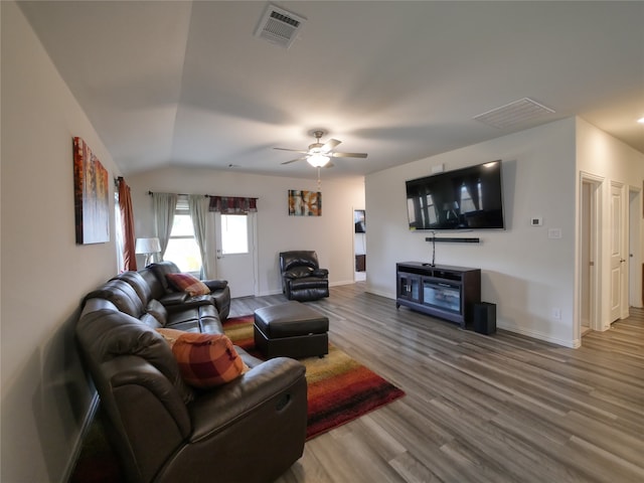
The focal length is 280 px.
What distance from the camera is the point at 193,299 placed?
3.68 meters

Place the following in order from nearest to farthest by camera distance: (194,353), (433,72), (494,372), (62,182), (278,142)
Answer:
1. (194,353)
2. (62,182)
3. (433,72)
4. (494,372)
5. (278,142)

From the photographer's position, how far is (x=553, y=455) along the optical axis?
1.73 metres

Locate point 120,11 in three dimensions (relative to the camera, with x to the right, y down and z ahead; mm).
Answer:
(-994, -1133, 1396)

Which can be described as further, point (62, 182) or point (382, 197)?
point (382, 197)

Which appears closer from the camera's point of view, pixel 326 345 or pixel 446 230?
pixel 326 345

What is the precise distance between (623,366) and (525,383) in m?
1.18

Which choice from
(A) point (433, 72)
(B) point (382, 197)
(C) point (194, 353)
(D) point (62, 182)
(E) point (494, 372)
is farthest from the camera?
(B) point (382, 197)

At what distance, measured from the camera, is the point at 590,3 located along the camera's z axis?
158 centimetres

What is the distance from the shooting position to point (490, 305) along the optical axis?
12.0ft

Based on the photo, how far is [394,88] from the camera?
8.00 feet

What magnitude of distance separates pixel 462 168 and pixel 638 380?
9.70 feet

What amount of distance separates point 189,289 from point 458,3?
13.0ft

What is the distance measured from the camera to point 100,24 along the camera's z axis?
4.75ft

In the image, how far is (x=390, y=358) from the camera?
302cm

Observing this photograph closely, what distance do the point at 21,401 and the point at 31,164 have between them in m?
1.08

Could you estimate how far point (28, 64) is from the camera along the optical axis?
1375mm

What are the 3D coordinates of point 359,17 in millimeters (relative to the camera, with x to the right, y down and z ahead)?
(218, -1292, 1635)

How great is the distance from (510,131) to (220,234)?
505cm

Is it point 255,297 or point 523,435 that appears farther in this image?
point 255,297

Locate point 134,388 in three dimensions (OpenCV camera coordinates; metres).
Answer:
(-0.70, 0.55, 1.05)

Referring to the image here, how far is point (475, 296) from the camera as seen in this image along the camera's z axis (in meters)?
3.99

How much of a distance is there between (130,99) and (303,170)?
3581 millimetres
